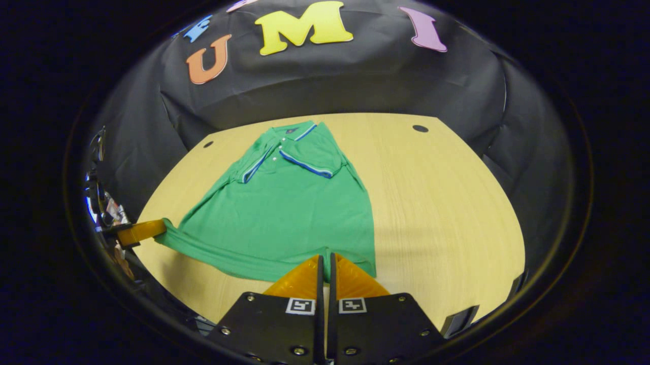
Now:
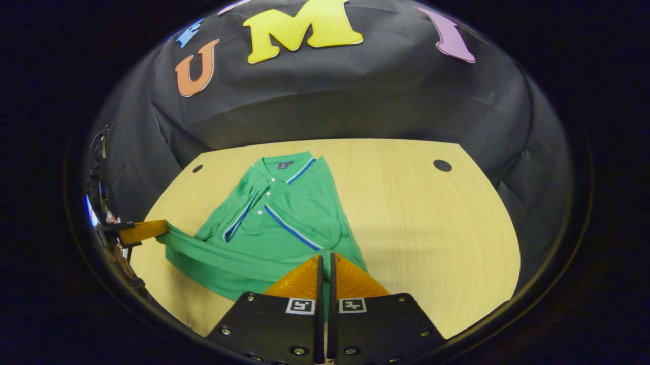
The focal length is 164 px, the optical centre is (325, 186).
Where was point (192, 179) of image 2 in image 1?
[203, 153]
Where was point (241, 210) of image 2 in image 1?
[258, 159]
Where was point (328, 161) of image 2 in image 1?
[328, 126]
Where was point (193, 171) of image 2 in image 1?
[204, 147]
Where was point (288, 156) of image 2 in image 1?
[293, 125]
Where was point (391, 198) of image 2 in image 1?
[378, 146]
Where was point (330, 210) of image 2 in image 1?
[332, 152]
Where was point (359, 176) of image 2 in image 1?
[352, 134]
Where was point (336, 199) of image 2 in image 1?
[336, 146]
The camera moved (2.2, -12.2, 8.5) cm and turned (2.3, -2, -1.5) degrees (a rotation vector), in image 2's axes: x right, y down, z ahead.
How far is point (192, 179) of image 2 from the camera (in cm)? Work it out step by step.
Match in image 1: (203, 153)
Lens distortion: too large to triangulate
Depth by eye: about 46.4 cm
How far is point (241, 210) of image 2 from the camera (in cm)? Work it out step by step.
Match in image 1: (258, 159)
Lens distortion: too large to triangulate
Depth by eye: about 30.2 cm
